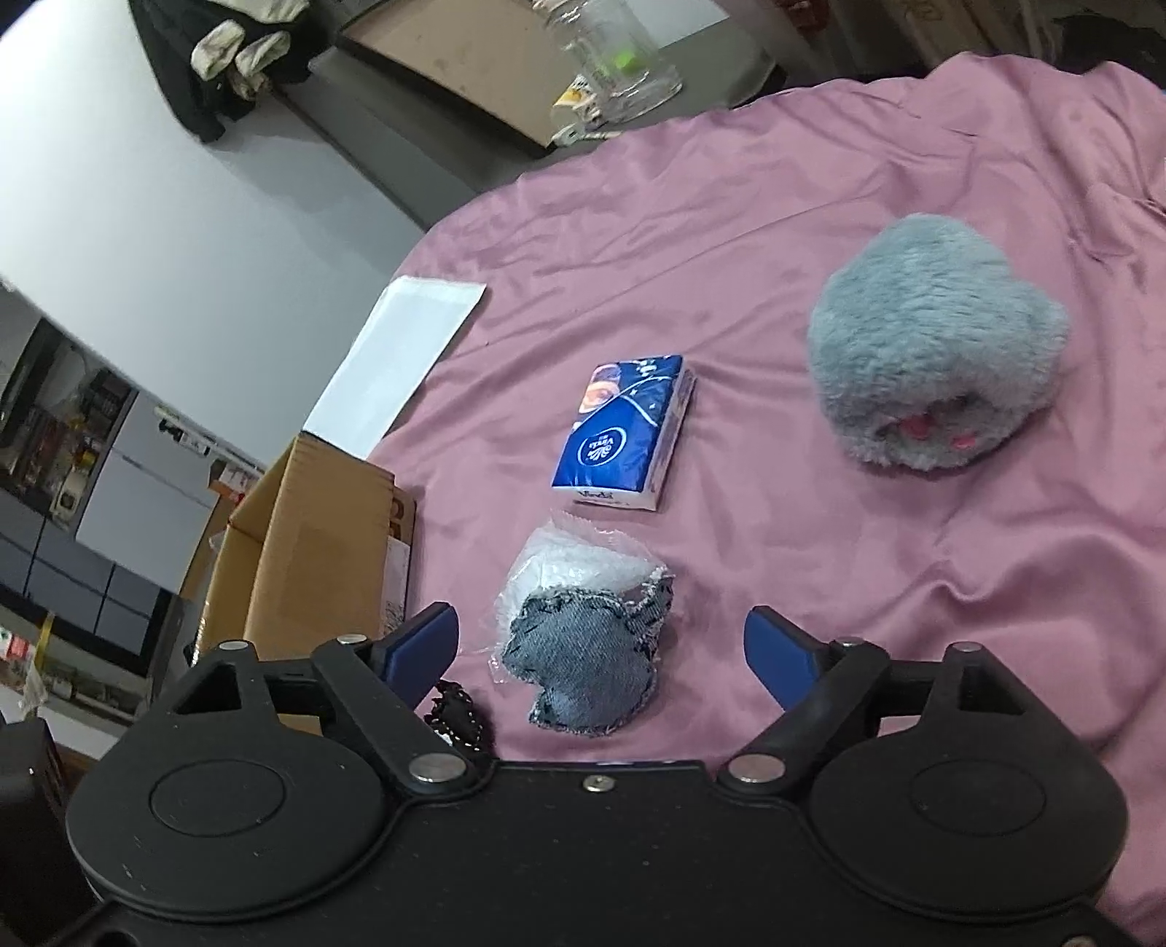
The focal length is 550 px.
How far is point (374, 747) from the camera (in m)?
0.058
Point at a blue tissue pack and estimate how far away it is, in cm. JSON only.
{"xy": [627, 433], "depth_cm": 23.5}
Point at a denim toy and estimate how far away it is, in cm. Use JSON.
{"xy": [583, 674], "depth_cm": 17.6}
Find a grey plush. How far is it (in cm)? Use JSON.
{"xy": [936, 364], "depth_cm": 13.3}
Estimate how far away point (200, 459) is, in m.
2.096
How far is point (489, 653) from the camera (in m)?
0.250
